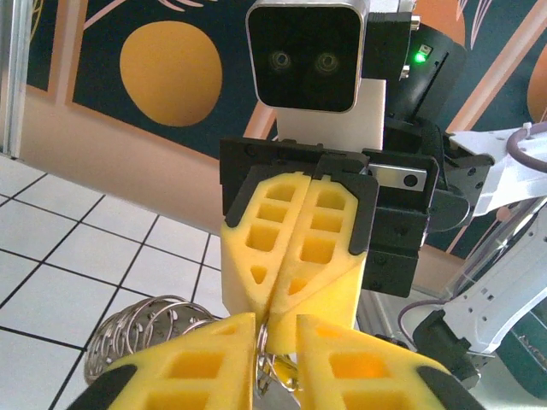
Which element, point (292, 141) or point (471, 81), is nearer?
point (292, 141)

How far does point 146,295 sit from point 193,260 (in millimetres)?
114

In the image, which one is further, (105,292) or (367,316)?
(367,316)

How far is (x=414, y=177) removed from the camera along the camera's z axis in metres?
0.153

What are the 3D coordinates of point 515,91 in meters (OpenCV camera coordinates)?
(0.446, -0.210, 0.611)

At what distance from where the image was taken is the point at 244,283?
102 millimetres

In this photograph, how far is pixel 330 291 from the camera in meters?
0.102

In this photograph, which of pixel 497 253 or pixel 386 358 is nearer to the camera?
pixel 386 358

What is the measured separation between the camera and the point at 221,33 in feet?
1.842

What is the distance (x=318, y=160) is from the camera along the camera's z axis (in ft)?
0.501

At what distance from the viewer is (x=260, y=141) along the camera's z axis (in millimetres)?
162

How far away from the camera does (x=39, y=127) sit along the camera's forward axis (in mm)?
627

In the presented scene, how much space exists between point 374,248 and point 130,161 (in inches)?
23.88

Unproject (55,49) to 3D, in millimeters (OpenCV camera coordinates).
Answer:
(-365, -267, 566)

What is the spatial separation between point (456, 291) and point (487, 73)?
0.486m

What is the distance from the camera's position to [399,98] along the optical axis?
0.203 metres

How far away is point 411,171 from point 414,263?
43 millimetres
